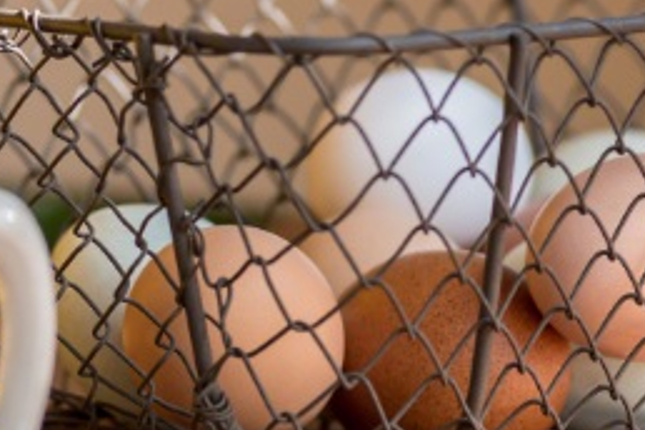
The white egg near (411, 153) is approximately 40 mm in width.
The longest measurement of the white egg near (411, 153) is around 57 mm.
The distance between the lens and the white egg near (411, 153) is 871 mm.
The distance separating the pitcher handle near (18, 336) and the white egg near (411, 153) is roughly 217 mm.
